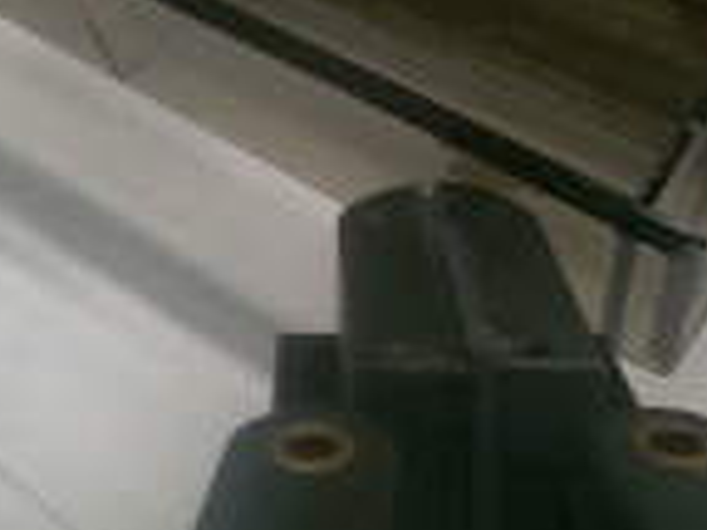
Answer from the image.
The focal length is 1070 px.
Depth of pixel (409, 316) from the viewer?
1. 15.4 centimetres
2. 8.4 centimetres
2.
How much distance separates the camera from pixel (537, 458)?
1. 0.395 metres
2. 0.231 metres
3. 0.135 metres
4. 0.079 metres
4.
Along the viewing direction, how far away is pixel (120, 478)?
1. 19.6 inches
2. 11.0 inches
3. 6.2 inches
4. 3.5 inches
3.
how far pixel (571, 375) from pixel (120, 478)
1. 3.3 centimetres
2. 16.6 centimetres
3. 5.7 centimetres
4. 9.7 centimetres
4.
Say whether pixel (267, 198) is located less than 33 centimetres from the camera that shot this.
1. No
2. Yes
2.
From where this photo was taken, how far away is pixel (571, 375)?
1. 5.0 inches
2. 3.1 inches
2.
